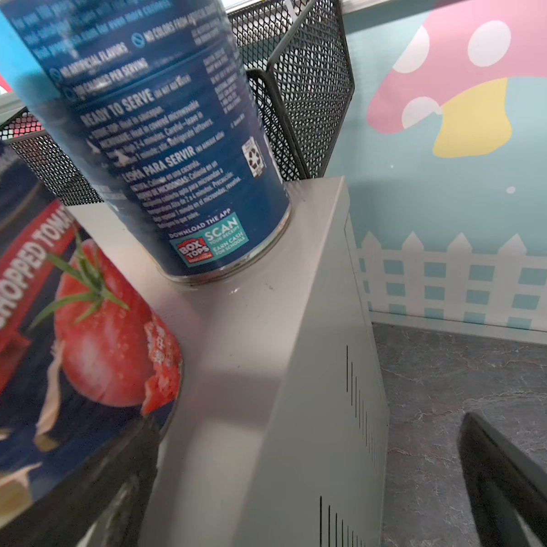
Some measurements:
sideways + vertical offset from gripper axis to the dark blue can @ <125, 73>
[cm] 5.5 cm left, 9.3 cm up
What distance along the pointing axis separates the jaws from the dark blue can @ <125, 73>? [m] approximately 0.048 m
